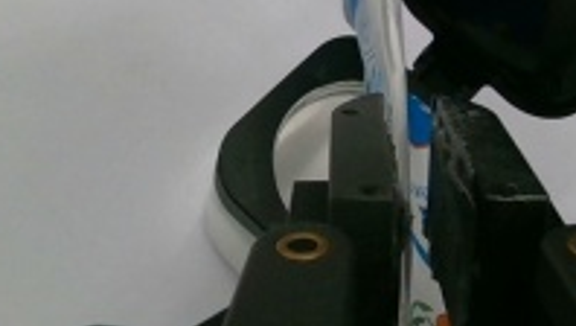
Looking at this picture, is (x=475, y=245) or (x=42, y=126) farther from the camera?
(x=42, y=126)

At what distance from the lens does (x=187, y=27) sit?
0.287 m

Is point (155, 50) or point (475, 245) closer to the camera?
point (475, 245)

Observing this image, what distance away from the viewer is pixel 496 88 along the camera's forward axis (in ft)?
0.647

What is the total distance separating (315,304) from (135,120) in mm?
218

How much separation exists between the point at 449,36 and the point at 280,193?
73mm

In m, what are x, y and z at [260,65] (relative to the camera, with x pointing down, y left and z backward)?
(-0.044, 0.012, -0.288)

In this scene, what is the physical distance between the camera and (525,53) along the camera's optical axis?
0.600 feet

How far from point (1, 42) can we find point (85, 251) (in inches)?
3.76

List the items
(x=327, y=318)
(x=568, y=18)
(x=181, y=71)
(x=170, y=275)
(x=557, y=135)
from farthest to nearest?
(x=557, y=135)
(x=181, y=71)
(x=170, y=275)
(x=568, y=18)
(x=327, y=318)

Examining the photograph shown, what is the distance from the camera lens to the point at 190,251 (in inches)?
10.11

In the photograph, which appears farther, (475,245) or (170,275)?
(170,275)

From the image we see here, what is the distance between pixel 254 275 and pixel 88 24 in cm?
23.7

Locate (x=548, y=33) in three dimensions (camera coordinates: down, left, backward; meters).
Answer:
(-0.037, -0.075, -0.173)

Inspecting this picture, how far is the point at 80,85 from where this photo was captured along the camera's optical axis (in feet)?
0.886

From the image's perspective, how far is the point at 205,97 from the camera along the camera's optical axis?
10.96 inches

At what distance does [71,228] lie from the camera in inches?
9.92

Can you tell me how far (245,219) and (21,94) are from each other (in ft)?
0.433

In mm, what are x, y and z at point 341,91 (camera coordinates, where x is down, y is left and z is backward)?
(-23, -18, -206)

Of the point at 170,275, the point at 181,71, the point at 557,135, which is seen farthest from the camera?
the point at 557,135

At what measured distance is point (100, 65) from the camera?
0.900 feet

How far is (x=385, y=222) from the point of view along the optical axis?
0.267 ft
